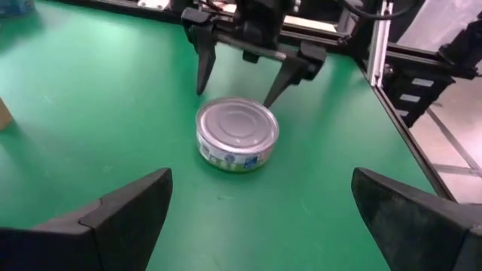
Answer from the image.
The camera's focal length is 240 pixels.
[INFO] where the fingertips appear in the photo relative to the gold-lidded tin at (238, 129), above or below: below
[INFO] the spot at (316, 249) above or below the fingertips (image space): below
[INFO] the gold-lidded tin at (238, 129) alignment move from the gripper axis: 2cm to the left and 2cm down
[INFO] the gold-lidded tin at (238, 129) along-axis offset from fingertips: 14cm
